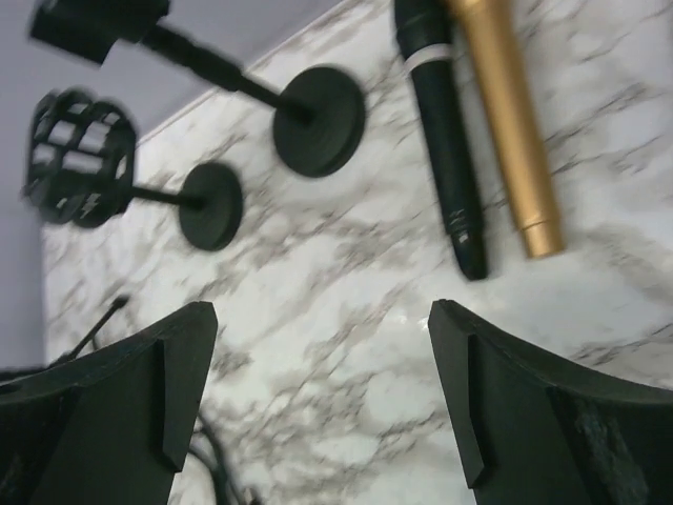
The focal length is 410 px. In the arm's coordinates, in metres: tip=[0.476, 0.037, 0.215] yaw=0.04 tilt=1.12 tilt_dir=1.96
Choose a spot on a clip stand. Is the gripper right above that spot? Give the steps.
Clip stand: at (321, 115)
Spot straight below the gripper: (486, 308)
Offset right in the picture ≈ -0.133 m
Offset up in the picture ≈ 0.181 m
Picture right, in the arm's axes = (cos(yaw), sin(yaw)) = (cos(0.04), sin(0.04)) = (0.999, 0.040)
Picture up, in the arm's axes = (-sin(yaw), cos(yaw)) = (-0.040, 0.999)
Move = offset right × picture right + offset up × picture up = -0.133 × (0.999, 0.040) + 0.181 × (-0.040, 0.999) = (-0.140, 0.175) m
Target = tip + move = (0.476, 0.037) + (-0.140, 0.175) = (0.336, 0.212) m
Distance to move = √((-0.140)² + 0.175²) = 0.224 m
Lined up (within 0.02 m)? 0.224 ≥ 0.02, so no
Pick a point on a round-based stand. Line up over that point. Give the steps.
Round-based stand: at (313, 147)
Spot straight below the gripper: (486, 308)
Offset right in the picture ≈ -0.145 m
Offset up in the picture ≈ 0.154 m
Picture right, in the arm's axes = (cos(yaw), sin(yaw)) = (cos(0.04), sin(0.04)) = (0.999, 0.040)
Picture up, in the arm's axes = (-sin(yaw), cos(yaw)) = (-0.040, 0.999)
Move = offset right × picture right + offset up × picture up = -0.145 × (0.999, 0.040) + 0.154 × (-0.040, 0.999) = (-0.151, 0.148) m
Target = tip + move = (0.476, 0.037) + (-0.151, 0.148) = (0.325, 0.185) m
Distance to move = √((-0.151)² + 0.148²) = 0.211 m
Already lined up (within 0.02 m)? 0.211 ≥ 0.02, so no
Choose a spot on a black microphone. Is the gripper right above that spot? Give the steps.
Black microphone: at (422, 20)
Spot straight below the gripper: (486, 308)
Offset right in the picture ≈ -0.019 m
Offset up in the picture ≈ 0.215 m
Picture right, in the arm's axes = (cos(yaw), sin(yaw)) = (cos(0.04), sin(0.04)) = (0.999, 0.040)
Picture up, in the arm's axes = (-sin(yaw), cos(yaw)) = (-0.040, 0.999)
Move = offset right × picture right + offset up × picture up = -0.019 × (0.999, 0.040) + 0.215 × (-0.040, 0.999) = (-0.028, 0.214) m
Target = tip + move = (0.476, 0.037) + (-0.028, 0.214) = (0.448, 0.251) m
Distance to move = √((-0.028)² + 0.214²) = 0.216 m
Lined up (within 0.02 m)? 0.216 ≥ 0.02, so no
